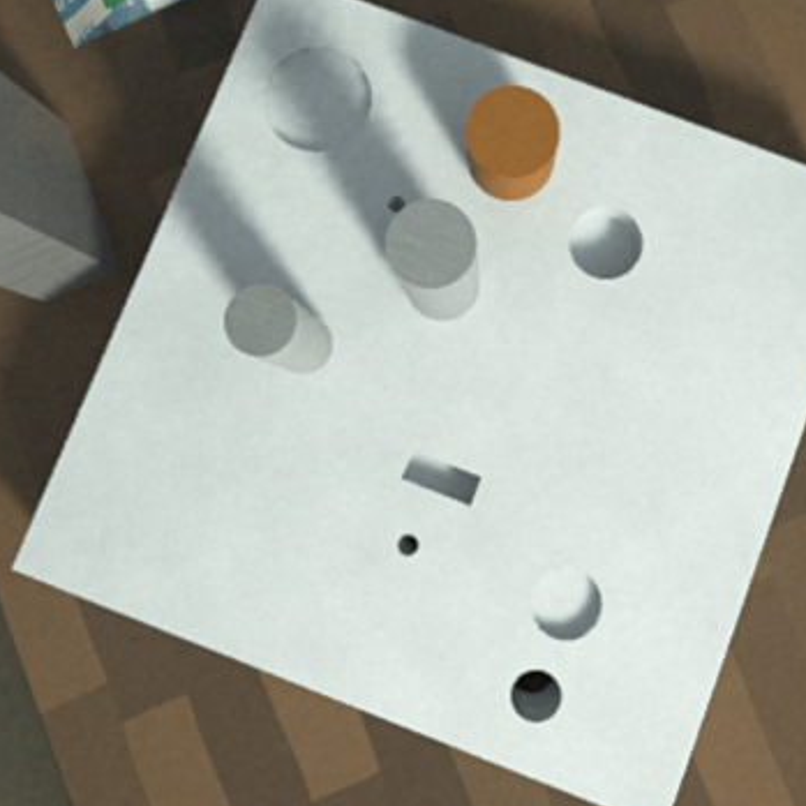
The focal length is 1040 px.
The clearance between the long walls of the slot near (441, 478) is 1 cm.
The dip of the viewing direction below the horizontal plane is 84°.
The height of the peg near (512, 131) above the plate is 3 cm.
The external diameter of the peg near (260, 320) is 2 cm.
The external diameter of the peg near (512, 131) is 3 cm.
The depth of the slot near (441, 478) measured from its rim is 1 cm.
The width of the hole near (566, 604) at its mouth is 2 cm.
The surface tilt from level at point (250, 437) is 0°.
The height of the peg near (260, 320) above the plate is 6 cm.
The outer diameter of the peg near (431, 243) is 2 cm.
